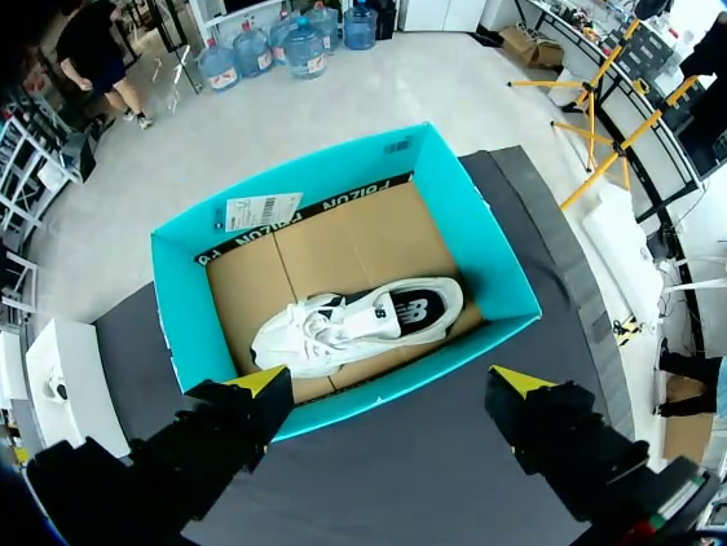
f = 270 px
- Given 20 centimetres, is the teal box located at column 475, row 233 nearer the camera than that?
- Nope.
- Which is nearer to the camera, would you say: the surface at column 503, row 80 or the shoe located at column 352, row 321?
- It's the shoe located at column 352, row 321.
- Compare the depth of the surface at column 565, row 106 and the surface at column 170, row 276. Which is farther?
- The surface at column 565, row 106.
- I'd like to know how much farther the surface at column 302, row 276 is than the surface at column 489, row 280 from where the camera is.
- Around 8.7 centimetres deeper.
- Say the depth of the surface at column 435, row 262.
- 41.8 centimetres or so.
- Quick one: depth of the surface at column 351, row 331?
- 30.8 centimetres or so.
